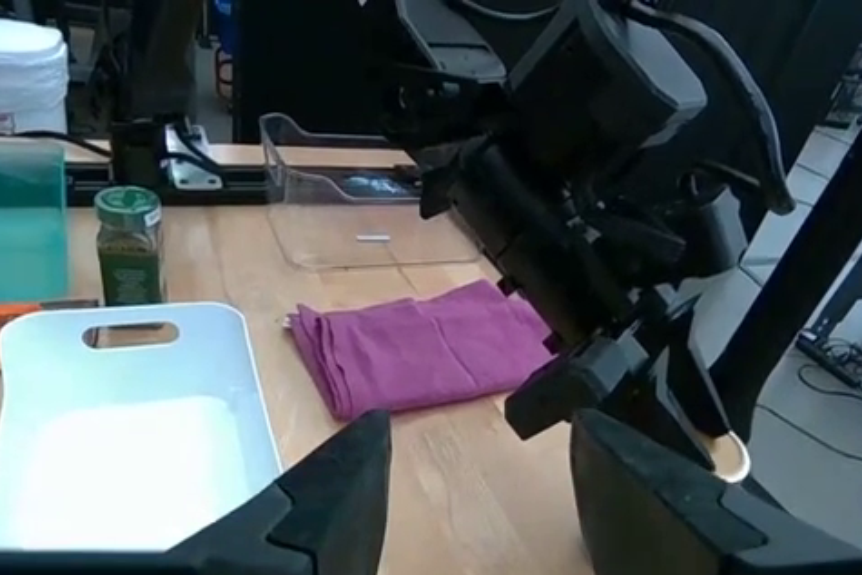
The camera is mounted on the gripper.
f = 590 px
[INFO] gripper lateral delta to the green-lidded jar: 0.228 m left
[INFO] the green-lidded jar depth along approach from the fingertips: 0.339 m
